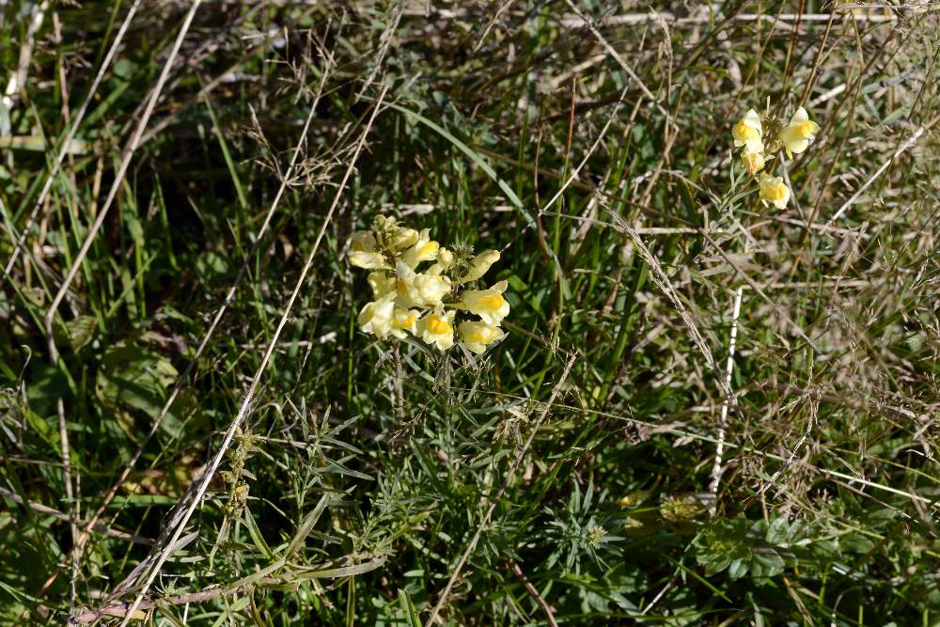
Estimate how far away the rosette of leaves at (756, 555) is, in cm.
75.7
